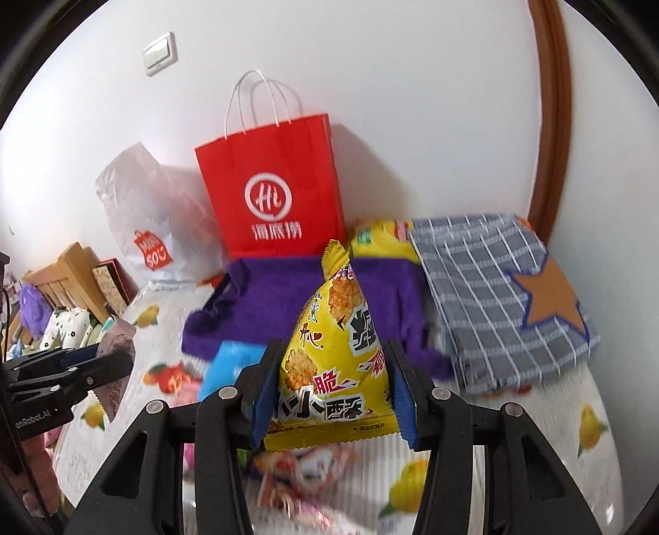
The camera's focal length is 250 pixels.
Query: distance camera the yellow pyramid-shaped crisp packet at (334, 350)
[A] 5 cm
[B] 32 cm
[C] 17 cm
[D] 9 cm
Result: [D]
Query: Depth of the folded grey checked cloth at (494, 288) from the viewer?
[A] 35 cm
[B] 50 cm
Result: [A]
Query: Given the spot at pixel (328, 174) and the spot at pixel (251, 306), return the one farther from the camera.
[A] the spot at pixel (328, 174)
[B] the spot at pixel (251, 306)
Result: [B]
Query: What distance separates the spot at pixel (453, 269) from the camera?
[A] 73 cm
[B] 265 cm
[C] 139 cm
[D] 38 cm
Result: [D]
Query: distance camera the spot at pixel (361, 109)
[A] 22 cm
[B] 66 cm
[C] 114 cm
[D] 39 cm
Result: [D]
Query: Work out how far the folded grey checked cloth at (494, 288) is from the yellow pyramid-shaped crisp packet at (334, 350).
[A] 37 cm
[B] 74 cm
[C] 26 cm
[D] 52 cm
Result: [A]
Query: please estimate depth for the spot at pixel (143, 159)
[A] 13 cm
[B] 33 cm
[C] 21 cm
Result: [B]
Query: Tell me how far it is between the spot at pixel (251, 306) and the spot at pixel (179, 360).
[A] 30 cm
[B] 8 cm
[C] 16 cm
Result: [C]
